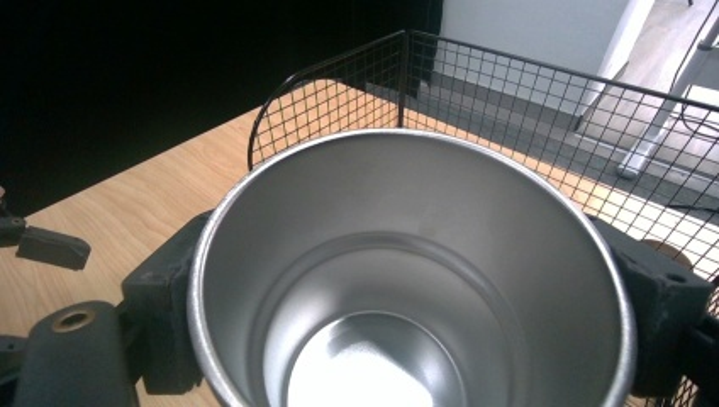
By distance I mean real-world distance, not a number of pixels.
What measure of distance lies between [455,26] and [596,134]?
814mm

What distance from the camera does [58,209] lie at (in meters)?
0.43

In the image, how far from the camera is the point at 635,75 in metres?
2.01

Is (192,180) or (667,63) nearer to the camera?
(192,180)

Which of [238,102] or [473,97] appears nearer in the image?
[238,102]

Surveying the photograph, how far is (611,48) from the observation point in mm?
1484

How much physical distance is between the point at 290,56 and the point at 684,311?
58.82 inches

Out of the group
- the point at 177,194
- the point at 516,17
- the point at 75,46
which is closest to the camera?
the point at 177,194

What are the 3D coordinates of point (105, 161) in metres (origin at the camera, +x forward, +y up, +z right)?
(1.017, 0.114, -0.702)

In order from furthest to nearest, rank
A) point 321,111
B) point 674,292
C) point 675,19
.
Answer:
point 675,19, point 321,111, point 674,292

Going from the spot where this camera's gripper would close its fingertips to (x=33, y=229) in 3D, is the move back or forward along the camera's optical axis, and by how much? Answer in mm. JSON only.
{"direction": "forward", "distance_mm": 139}

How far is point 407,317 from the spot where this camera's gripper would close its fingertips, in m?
0.03

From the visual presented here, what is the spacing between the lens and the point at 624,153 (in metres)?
1.49

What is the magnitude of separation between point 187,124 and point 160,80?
0.16 metres

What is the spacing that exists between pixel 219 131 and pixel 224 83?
770mm

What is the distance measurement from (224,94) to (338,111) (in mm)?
803

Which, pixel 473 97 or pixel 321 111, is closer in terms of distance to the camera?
pixel 321 111

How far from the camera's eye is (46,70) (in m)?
0.83

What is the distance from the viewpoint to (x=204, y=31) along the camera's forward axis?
1.09 m

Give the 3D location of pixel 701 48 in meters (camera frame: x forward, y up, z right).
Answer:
(1.303, 0.549, 1.214)

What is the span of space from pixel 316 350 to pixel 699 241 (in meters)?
0.43

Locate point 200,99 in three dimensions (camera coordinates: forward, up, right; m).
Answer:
(1.173, 0.331, -0.504)

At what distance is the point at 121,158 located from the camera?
3.432ft

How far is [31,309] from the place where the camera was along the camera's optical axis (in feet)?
1.08

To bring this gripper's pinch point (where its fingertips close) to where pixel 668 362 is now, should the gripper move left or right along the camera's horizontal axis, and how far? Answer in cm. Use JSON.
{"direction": "right", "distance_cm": 4.6}

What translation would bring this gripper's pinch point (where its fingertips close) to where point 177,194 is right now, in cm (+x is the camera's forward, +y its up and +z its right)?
(32.8, 1.7, -22.7)

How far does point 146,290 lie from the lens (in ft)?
0.20
